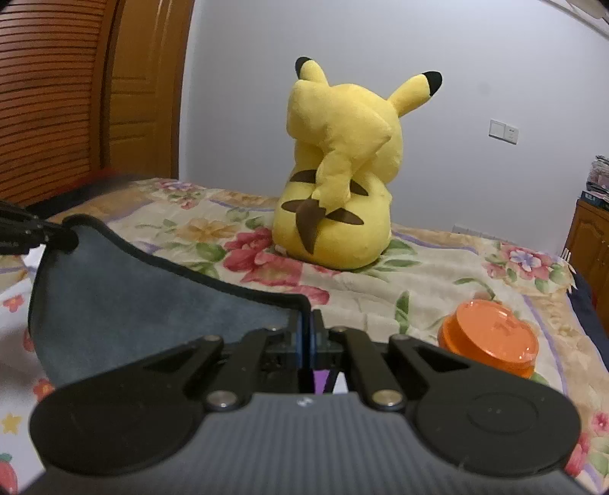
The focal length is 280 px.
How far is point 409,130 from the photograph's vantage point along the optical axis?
1.292m

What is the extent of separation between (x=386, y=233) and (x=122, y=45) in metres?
1.702

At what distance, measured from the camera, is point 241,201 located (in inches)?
32.99

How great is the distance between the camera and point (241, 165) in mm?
1675

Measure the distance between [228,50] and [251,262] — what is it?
1.603 metres

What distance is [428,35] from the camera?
104.6 centimetres

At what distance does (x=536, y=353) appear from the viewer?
13.5cm

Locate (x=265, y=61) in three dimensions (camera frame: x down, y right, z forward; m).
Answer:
(-1.110, -0.245, 1.370)

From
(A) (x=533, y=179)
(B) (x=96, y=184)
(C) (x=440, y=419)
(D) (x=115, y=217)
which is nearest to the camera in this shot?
(C) (x=440, y=419)

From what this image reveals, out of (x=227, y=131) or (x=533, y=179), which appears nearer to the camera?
(x=533, y=179)

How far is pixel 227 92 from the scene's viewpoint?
1.518 m

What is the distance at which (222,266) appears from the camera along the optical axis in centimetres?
50.3

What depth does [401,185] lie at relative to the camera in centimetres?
141.7

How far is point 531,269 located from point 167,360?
82.7 cm

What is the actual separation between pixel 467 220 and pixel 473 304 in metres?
1.401

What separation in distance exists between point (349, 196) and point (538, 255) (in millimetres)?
639

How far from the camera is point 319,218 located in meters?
0.480

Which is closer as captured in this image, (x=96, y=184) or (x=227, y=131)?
(x=96, y=184)

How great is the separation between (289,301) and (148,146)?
1799mm

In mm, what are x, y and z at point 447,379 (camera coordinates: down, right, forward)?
(33, 35, 60)

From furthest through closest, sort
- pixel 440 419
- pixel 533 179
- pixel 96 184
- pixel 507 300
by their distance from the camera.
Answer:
pixel 533 179
pixel 96 184
pixel 507 300
pixel 440 419

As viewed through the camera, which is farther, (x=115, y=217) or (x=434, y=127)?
(x=434, y=127)

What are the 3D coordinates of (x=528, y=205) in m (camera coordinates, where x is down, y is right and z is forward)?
(-0.248, 1.222, 1.184)
